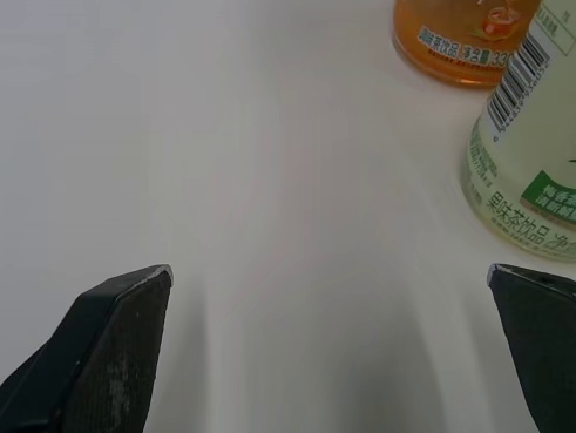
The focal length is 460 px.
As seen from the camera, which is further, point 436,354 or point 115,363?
point 436,354

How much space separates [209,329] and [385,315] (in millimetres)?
48

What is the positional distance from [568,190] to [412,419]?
0.227 feet

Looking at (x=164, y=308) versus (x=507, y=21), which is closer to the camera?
(x=164, y=308)

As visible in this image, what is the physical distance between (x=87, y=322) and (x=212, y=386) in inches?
2.15

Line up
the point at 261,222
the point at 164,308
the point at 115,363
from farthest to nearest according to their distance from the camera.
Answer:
the point at 261,222, the point at 164,308, the point at 115,363

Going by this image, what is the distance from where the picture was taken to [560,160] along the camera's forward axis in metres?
0.11

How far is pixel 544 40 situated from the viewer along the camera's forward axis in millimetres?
106

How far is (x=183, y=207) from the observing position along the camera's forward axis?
0.15 meters

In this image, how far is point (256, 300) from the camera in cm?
12.9

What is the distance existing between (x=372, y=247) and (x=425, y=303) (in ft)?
0.07

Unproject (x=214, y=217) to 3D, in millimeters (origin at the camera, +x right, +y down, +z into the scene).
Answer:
(-23, 1, 144)

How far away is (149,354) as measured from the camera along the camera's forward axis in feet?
0.29

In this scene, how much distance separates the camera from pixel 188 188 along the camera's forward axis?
0.15 m

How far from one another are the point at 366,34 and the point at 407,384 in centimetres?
14.5

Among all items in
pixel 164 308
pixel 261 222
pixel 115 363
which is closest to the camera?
pixel 115 363

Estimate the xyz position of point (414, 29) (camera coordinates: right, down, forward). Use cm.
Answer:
(4.8, -7.0, 17.6)

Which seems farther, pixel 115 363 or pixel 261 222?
pixel 261 222

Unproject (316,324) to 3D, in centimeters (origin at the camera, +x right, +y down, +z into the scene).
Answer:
(0.8, 2.9, 12.4)

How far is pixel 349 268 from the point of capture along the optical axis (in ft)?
0.44

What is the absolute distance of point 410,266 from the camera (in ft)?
0.44

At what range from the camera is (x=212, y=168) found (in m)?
0.15
